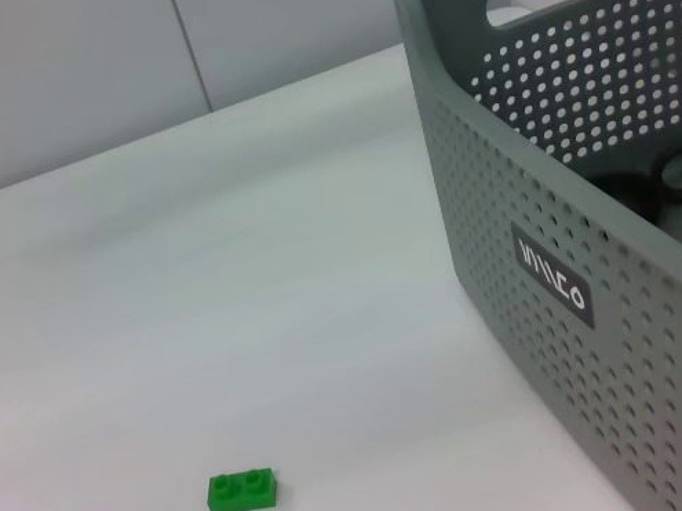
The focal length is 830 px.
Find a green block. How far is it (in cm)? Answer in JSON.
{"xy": [241, 491], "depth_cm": 39.7}
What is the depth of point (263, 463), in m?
0.419
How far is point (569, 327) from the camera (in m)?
0.327
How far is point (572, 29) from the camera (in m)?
0.479
